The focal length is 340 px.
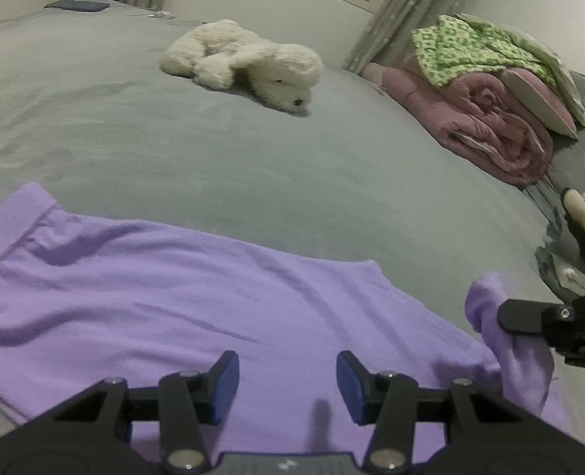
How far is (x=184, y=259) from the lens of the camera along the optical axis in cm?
20.1

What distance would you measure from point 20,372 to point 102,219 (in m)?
0.10

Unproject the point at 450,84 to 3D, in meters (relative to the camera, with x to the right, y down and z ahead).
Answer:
(0.498, -0.500, 0.944)

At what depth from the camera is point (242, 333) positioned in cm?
18.0

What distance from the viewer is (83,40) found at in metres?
0.55

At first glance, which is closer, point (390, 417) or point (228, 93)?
point (390, 417)

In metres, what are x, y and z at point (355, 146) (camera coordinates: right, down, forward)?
(0.105, -0.154, 0.556)

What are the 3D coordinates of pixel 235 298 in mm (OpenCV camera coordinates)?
(-33, 35, 197)

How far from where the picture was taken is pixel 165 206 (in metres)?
0.24

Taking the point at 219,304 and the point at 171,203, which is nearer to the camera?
the point at 219,304

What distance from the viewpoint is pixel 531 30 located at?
1.32 metres

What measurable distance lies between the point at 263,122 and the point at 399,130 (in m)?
0.49

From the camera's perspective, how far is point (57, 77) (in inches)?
14.42

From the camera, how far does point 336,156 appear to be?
47.3 centimetres

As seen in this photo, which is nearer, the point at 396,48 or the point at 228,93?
the point at 228,93

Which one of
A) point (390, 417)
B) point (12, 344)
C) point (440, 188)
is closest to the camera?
point (390, 417)

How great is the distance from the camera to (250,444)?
13.5 cm

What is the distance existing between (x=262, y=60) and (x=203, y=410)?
0.53m

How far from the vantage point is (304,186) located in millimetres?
361

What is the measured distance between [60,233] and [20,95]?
11.77 inches

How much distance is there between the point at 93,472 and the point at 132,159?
10.99 inches

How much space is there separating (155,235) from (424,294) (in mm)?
232

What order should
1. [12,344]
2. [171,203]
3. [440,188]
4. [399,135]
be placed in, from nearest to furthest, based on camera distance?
[12,344], [171,203], [440,188], [399,135]
